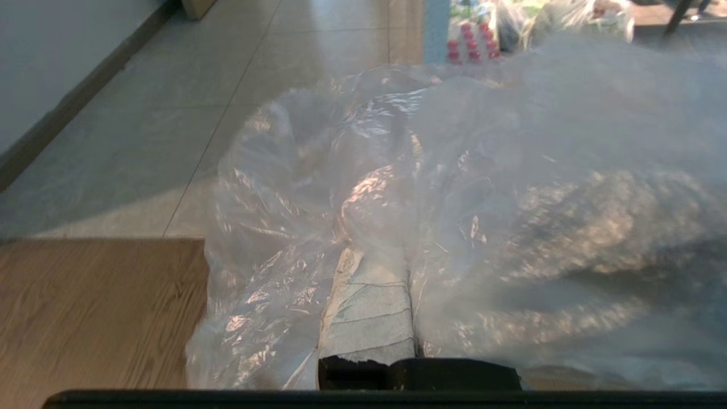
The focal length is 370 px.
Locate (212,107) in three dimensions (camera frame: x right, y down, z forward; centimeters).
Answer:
(-57.7, -37.4, 138.9)

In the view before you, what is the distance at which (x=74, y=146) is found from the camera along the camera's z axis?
1.27m

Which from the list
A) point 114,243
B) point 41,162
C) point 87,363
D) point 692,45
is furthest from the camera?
point 692,45

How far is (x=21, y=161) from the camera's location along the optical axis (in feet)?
3.92

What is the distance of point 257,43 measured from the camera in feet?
5.72

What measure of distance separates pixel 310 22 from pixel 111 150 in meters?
1.14

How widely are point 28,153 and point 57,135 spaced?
0.13m

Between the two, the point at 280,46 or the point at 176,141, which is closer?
the point at 176,141

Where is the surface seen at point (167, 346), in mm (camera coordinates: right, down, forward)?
(-422, 302, 779)

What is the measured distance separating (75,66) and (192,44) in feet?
1.70

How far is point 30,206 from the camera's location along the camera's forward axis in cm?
108.7

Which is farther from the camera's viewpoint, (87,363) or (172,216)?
(172,216)

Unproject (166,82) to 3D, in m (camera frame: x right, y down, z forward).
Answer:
(-0.834, -0.519, 1.539)

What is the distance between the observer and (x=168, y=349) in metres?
0.78

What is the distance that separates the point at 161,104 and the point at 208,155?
440 millimetres

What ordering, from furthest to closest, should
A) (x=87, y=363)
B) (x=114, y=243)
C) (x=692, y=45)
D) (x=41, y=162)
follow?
(x=692, y=45) > (x=41, y=162) > (x=114, y=243) > (x=87, y=363)

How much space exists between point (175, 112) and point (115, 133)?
8.61 inches

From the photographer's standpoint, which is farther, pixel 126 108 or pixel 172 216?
pixel 126 108

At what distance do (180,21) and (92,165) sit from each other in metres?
1.18

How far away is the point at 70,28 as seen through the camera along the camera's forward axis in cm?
140.5

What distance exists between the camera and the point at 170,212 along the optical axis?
1036mm

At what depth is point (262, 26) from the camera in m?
1.86

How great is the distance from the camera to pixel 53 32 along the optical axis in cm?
133.2
